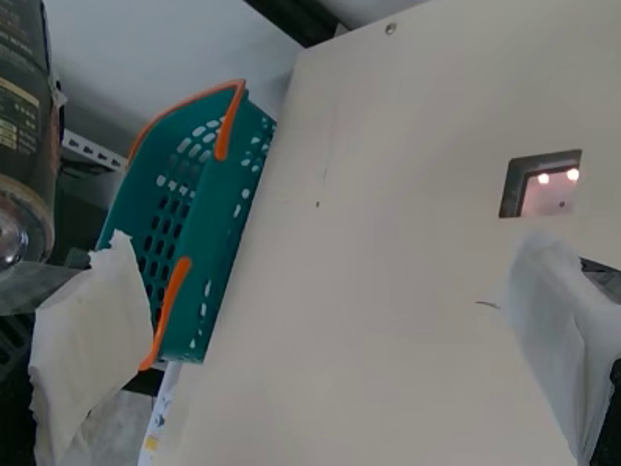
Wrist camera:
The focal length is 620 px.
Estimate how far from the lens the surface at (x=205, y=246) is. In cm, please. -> 72.4 centimeters
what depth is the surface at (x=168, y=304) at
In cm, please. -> 70.4 centimeters
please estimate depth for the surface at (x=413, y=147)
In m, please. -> 0.570 meters
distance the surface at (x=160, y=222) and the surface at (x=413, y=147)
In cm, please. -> 49.1 centimeters
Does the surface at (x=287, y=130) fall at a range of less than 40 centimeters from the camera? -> no
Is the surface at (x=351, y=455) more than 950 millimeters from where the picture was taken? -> no
